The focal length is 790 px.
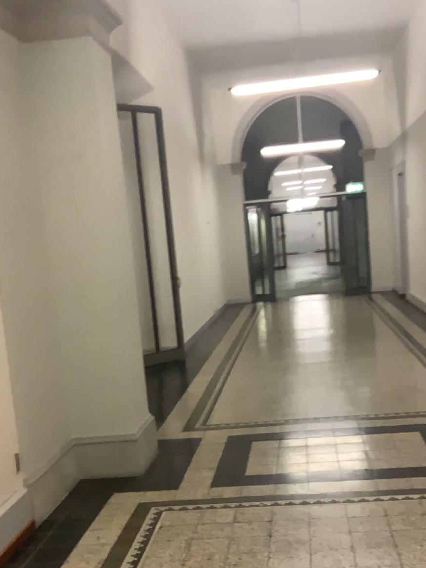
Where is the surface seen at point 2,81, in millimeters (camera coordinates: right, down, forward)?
(-1173, -1121, 4509)

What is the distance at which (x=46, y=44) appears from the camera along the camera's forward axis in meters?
4.86

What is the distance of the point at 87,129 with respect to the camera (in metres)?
5.05

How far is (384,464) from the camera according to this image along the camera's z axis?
15.7 ft

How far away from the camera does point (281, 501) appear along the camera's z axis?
14.3 ft

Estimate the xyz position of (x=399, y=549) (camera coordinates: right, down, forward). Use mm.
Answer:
(869, 1234, 3576)

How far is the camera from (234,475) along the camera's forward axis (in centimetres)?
485

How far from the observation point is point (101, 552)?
381 cm

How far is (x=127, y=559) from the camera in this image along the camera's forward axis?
3688 mm

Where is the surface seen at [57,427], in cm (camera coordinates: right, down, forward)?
(-98, 91, 494)

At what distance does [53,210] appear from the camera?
4.92m

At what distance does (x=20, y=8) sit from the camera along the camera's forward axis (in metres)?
4.80
